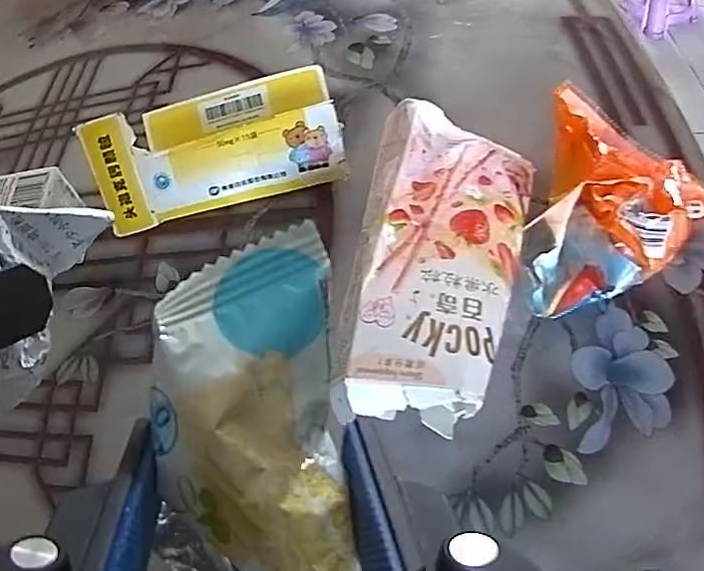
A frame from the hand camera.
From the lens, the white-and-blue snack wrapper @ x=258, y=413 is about 10.4 centimetres away.
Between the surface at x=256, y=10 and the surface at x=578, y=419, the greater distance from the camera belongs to the surface at x=256, y=10.
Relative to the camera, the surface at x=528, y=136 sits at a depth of 36.0 centimetres.
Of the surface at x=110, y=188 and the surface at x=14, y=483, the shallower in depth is the surface at x=14, y=483.
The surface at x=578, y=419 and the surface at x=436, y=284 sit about 9.4 centimetres from each other.
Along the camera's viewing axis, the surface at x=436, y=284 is 25.2 centimetres out.
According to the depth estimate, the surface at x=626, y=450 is 25.3 centimetres from the camera.
